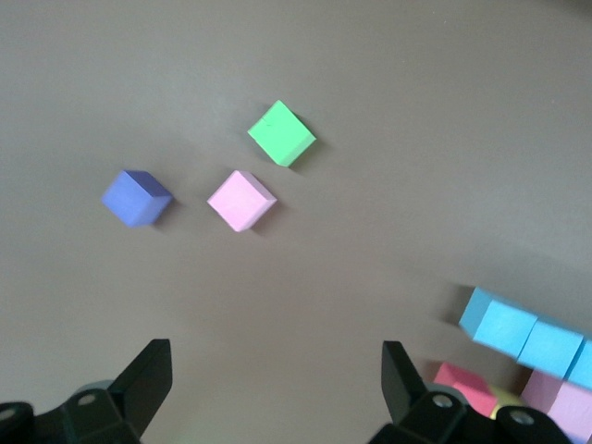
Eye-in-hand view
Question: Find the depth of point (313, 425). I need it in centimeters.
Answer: 57.7cm.

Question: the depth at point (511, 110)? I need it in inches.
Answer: 19.0in.

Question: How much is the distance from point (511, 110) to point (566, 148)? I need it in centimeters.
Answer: 8.9cm.

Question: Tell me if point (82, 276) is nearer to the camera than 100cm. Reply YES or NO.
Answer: YES.

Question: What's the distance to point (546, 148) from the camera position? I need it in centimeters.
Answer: 48.0cm.

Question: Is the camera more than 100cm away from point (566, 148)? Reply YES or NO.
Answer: NO.

